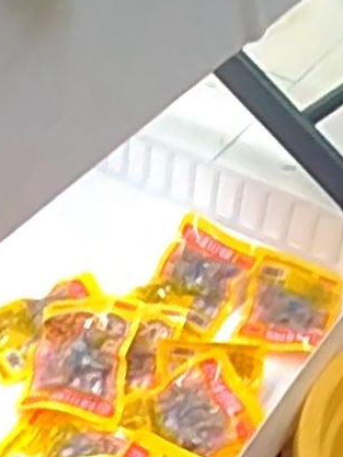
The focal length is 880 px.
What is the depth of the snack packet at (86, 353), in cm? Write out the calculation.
Opposite edges: (107, 297), (82, 418)
Actual size ≈ 10.0 cm
Size in pixels = √((107 - 82)² + (418 - 297)²) = 124 px
Depth = focal length · actual size / size in pixels = 880 · 10.0 / 124 = 71.0 cm
